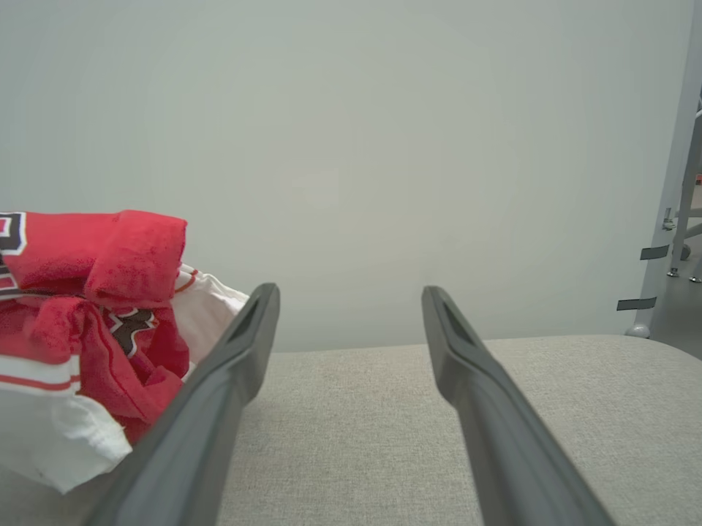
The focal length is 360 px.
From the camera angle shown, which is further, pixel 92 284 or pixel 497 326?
pixel 497 326

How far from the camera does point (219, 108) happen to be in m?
0.541

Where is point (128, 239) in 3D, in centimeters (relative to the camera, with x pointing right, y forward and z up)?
(-12.1, 19.0, 1.3)

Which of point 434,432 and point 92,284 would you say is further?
point 434,432

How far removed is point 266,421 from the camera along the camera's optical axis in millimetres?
323

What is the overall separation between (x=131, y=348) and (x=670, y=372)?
0.480 metres

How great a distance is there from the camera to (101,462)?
7.37 inches

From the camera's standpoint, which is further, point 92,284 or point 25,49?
point 25,49

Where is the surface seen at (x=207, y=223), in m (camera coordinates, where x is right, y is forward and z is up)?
(-0.249, 0.612, 0.069)

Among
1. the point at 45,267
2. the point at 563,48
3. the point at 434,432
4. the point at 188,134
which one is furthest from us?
the point at 188,134

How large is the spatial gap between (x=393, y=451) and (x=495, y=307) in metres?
0.425

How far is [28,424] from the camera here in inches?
6.97

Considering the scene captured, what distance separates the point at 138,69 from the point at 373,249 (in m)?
0.463

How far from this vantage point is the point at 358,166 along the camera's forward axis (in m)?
0.563

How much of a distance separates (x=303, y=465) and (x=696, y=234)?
186.8 cm

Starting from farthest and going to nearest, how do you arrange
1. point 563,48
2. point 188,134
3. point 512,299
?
point 512,299
point 188,134
point 563,48

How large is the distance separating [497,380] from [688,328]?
141.7 centimetres

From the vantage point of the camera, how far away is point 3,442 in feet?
0.591

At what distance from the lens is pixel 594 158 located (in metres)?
0.541

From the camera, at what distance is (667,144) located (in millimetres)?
528

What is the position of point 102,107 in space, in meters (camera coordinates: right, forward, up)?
(-0.399, 0.549, 0.251)

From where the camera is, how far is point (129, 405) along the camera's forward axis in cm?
20.3

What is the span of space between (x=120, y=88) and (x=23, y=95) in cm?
17.7
